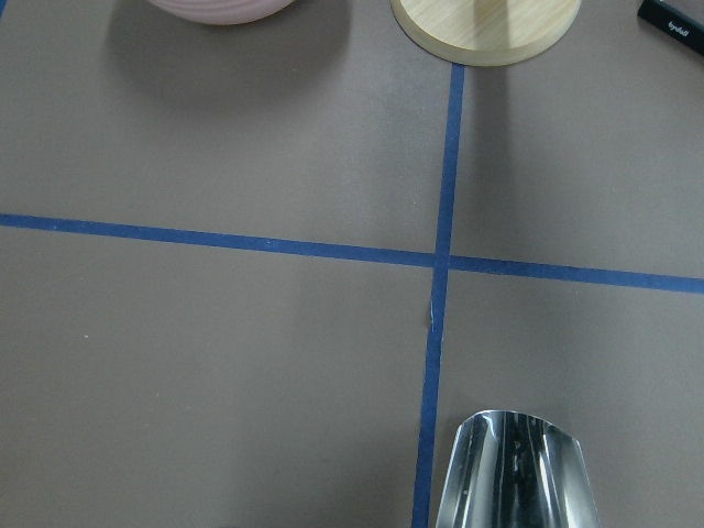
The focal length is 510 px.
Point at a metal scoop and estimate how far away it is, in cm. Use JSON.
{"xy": [517, 473], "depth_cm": 30.1}
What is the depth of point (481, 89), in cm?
38.6
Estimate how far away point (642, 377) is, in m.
0.324
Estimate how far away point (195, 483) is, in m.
0.328
